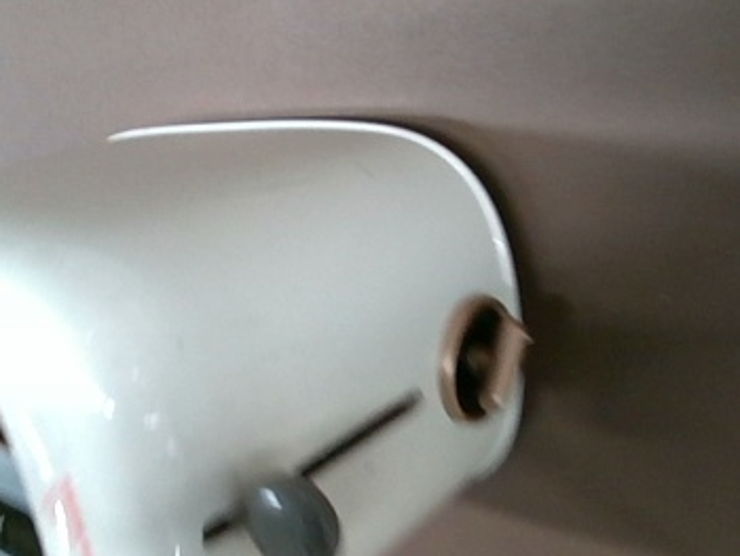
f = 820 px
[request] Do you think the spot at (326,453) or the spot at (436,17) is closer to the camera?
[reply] the spot at (326,453)
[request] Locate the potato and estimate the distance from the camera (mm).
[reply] I can't find the potato in this picture.
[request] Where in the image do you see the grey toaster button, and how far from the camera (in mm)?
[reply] (292,523), 168 millimetres
